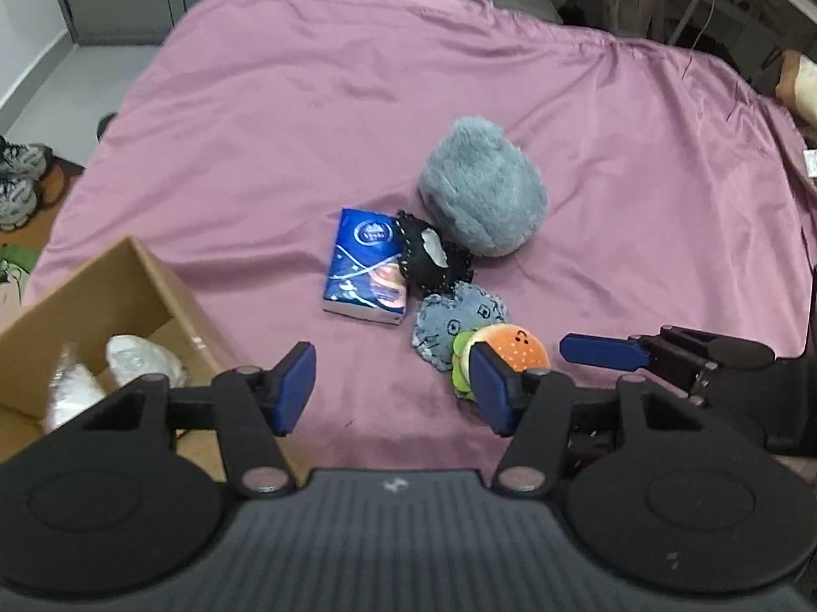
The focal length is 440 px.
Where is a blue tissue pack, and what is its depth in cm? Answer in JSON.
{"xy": [365, 285], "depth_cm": 28.0}
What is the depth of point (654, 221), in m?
0.345
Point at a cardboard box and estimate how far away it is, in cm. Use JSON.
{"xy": [123, 291], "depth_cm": 22.0}
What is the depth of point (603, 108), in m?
0.409
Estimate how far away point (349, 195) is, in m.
0.332
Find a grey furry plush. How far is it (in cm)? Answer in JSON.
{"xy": [483, 192], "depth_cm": 26.4}
